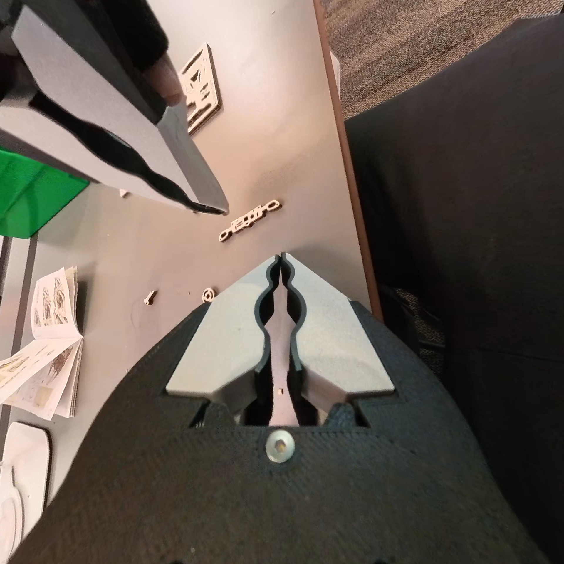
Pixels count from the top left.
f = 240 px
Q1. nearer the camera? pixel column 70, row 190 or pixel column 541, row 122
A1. pixel column 541, row 122

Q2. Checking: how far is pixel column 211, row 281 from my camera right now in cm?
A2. 18.7

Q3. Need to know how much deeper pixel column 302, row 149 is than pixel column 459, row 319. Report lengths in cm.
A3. 2.2

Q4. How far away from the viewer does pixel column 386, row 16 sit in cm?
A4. 88.9

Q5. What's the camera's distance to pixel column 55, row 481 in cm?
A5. 26.7

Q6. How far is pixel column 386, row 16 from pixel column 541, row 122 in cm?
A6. 122.2

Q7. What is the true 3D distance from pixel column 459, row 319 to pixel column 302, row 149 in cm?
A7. 14.5

